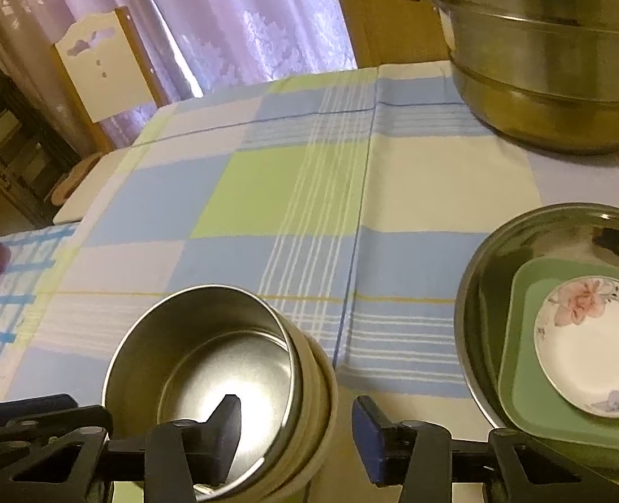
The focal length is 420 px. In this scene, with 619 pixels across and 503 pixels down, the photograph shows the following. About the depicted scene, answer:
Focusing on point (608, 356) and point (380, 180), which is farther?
point (380, 180)

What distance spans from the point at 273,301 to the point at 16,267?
3.729ft

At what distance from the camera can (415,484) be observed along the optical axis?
0.07 metres

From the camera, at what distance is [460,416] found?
24.2 cm

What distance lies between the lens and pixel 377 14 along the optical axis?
0.54 metres

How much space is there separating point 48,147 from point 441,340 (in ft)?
7.86

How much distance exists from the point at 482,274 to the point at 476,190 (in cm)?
12.9

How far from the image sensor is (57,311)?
424mm

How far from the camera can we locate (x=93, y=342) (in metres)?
0.38

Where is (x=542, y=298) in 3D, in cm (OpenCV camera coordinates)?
(17.0, 3.0, 27.3)

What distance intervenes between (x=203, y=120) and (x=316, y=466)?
0.56 m

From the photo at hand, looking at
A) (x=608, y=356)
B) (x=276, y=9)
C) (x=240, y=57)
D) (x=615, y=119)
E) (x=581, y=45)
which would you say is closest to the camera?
(x=608, y=356)

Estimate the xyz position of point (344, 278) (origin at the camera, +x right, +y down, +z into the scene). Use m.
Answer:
(0.029, 0.022, 0.346)

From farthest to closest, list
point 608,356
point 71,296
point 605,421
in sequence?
point 71,296 > point 608,356 > point 605,421

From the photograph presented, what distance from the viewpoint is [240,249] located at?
0.40 m

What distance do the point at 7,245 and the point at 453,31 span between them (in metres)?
1.43

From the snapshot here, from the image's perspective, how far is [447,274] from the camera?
32.0 cm

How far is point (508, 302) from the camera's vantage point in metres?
0.27

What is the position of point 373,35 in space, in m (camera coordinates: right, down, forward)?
(0.096, -0.325, 0.570)

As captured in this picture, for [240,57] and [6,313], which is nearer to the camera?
[6,313]

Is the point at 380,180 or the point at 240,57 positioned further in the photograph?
the point at 240,57

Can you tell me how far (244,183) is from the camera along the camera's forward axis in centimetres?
47.8

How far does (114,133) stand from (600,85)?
1836mm
